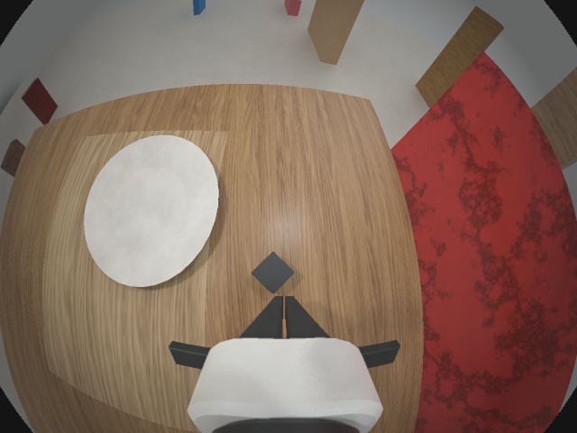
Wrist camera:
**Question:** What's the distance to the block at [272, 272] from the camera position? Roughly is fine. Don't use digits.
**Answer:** eighteen centimetres

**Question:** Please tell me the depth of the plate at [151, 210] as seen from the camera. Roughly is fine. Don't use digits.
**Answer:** twenty centimetres

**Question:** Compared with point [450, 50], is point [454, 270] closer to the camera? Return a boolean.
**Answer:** true

